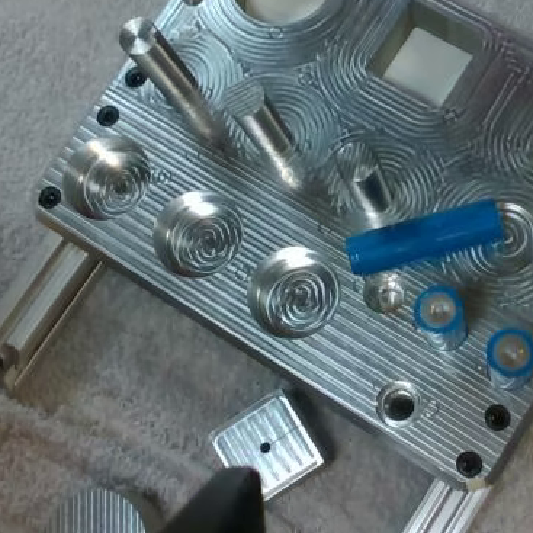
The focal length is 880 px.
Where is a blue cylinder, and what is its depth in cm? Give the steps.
Location: (430, 237)
Opposite edges: (349, 258), (499, 218)
Span in the image = √((499 - 349)² + (258 - 218)²) = 155 px
Physical span ≈ 6.3 cm
Depth = focal length × physical span / span in the image = 880 × 6.3 / 155 = 35.8 cm
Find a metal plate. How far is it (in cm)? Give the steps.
Location: (464, 150)
Opposite edges: (253, 352), (465, 9)
Span in the image = √((465 - 253)² + (352 - 9)²) = 403 px
Physical span ≈ 18.2 cm
Depth = focal length × physical span / span in the image = 880 × 18.2 / 403 = 39.7 cm
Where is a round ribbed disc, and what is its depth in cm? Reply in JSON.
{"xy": [99, 529], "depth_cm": 39.8}
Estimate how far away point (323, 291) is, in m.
0.381
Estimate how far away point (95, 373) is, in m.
0.443
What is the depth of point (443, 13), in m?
0.404
